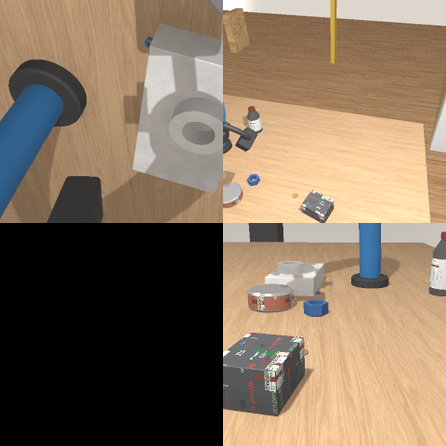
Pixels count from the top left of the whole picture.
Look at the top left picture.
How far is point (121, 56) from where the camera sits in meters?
0.412

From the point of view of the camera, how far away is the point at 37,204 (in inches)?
28.09

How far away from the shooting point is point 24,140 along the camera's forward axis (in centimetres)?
40.3

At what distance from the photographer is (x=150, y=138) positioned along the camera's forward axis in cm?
42.7

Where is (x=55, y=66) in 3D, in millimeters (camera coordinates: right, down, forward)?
(-60, -49, 449)

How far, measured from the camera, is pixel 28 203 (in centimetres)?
72.2

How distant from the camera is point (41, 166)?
0.618 m

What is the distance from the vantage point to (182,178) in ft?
1.503

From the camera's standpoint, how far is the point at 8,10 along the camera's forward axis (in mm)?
423

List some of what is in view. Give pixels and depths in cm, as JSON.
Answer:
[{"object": "box", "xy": [185, 78], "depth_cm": 35.2}]
